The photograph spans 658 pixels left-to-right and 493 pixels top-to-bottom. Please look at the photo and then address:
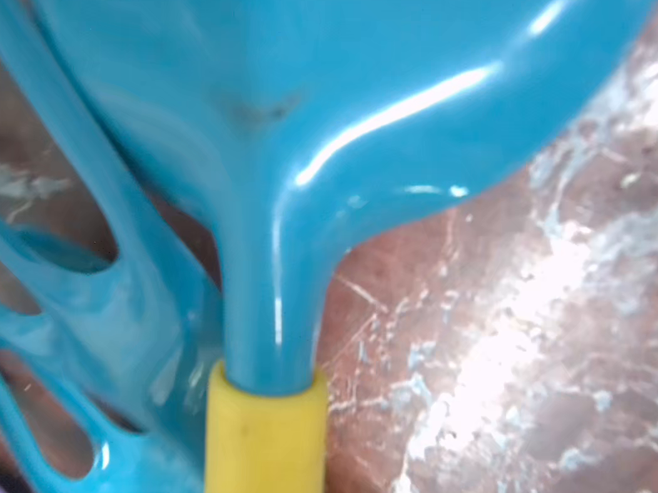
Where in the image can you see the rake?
[310, 84]

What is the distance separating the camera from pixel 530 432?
0.382 ft

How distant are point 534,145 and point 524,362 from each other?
4.9cm

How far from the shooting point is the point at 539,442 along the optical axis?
0.117 meters

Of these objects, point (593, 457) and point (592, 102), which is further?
point (593, 457)

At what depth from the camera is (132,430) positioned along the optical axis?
11.5 cm

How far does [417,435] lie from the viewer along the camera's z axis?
0.391 feet

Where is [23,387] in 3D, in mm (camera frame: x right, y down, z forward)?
(-104, 44, 124)

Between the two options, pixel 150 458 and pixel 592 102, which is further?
pixel 150 458

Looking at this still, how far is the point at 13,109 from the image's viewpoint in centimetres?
9.4

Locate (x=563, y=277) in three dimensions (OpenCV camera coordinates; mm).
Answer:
(49, 7, 102)

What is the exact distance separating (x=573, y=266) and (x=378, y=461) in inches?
2.72

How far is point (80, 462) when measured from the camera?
13.4 cm

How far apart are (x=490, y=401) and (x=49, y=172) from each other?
125 millimetres

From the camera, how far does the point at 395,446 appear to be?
0.121 meters

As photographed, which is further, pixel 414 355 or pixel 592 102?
pixel 414 355

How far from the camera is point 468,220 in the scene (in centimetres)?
9.9
